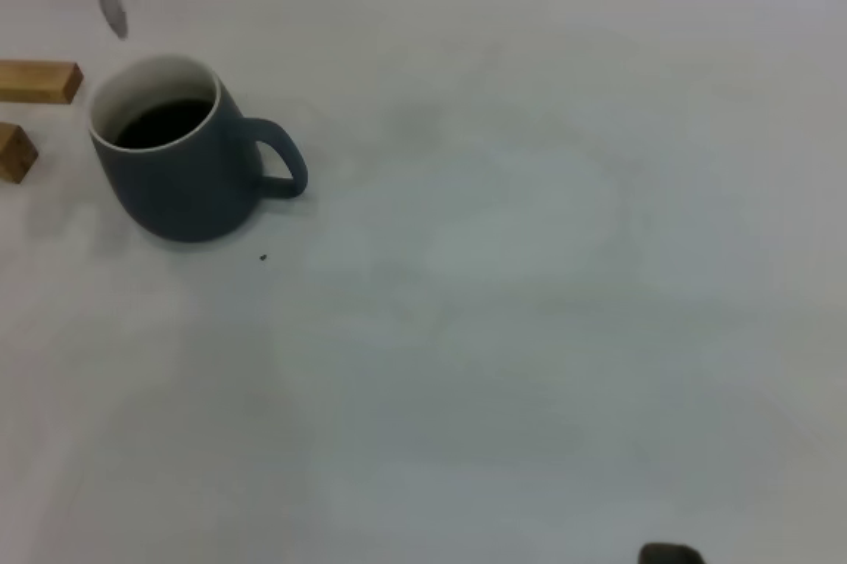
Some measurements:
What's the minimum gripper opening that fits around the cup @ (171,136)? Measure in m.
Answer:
0.092 m
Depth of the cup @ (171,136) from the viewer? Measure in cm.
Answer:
58.3 cm
